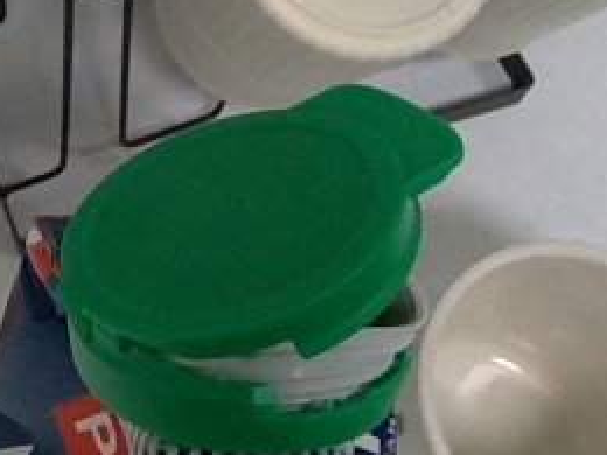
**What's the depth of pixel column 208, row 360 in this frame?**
7 centimetres

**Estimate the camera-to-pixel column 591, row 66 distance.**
43 centimetres

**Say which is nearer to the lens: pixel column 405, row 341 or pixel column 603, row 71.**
pixel column 405, row 341

